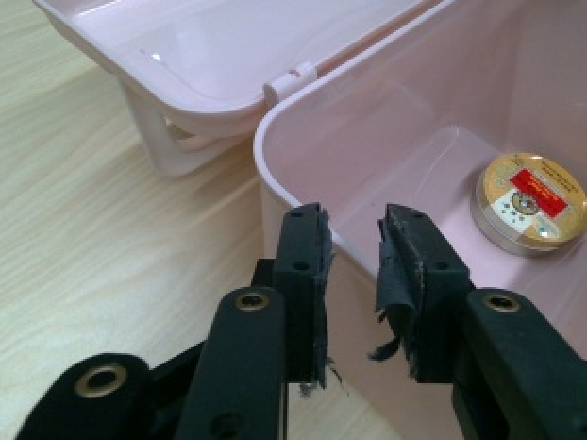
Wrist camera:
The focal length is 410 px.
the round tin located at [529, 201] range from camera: 25 centimeters
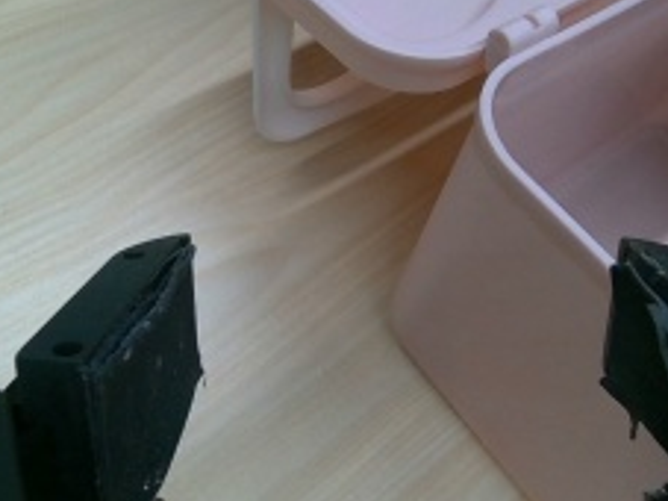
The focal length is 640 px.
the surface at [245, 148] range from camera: 29 centimeters
